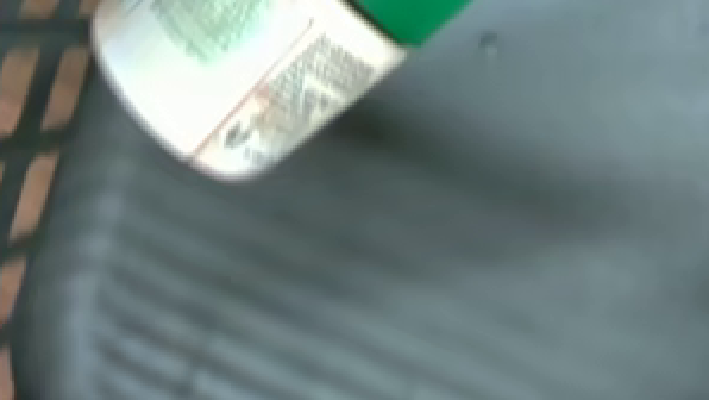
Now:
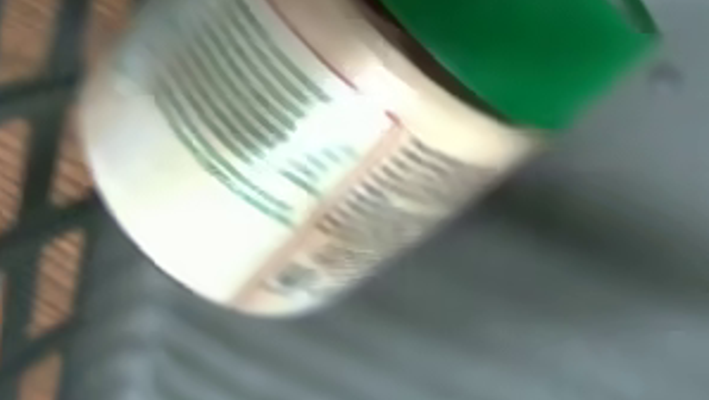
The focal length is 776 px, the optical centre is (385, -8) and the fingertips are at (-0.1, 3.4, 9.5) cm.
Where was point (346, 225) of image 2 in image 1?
[277, 94]
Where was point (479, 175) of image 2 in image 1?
[364, 72]
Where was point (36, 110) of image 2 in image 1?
[46, 44]
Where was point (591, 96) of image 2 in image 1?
[438, 25]
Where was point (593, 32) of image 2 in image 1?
out of view
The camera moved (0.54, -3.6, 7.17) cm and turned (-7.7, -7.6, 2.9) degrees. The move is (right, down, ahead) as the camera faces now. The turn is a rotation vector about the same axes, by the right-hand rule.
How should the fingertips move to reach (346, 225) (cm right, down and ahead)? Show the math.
Match in image 1: (277, 94)
Lens distortion: small
With the camera's turn undone = (277, 94) rotated by (7.7, 7.6, -2.9) degrees = (384, -9)
Disparity in y = -9 − 225 = -234 px
Pixels from centre = -9 − (-8) = -1 px
Depth = (focal length × move down − pixels from centre × move ahead) ÷ disparity = (776 × (-3.6) − (-1) × 7.17) ÷ (-234) = (-2793.6 − (-7.17)) ÷ (-234) = -2786.43 ÷ (-234) = 11.9 cm
Right of the camera = (x − centre x) × depth ÷ focal length = (346 − 385) × 11.9 ÷ 776 = -0.6 cm
Down from the camera = (y − centre y) × depth ÷ focal length = (225 − (-8)) × 11.9 ÷ 776 = 3.6 cm
From the fingertips = (right, down, depth) − fingertips = (-0.6, 3.6, 11.9) − (-0.1, 3.4, 9.5) = (-0.5, 0.2, 2.4) cm
Between the fingers? no
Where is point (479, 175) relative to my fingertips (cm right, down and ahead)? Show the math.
Match in image 1: (364, 72)
Lens distortion: small
With the camera's turn undone = (364, 72) rotated by (7.7, 7.6, -2.9) degrees = (469, -34)
Disparity in y = -34 − 175 = -209 px
Pixels from centre = -34 − (-8) = -26 px
Depth = (focal length × move down − pixels from centre × move ahead) ÷ disparity = (776 × (-3.6) − (-26) × 7.17) ÷ (-209) = (-2793.6 − (-186.42)) ÷ (-209) = -2607.18 ÷ (-209) = 12.5 cm
Right of the camera = (x − centre x) × depth ÷ focal length = (479 − 385) × 12.5 ÷ 776 = 1.5 cm
Down from the camera = (y − centre y) × depth ÷ focal length = (175 − (-8)) × 12.5 ÷ 776 = 2.9 cm
From the fingertips = (right, down, depth) − fingertips = (1.5, 2.9, 12.5) − (-0.1, 3.4, 9.5) = (1.6, -0.5, 3.0) cm
Between the fingers? no
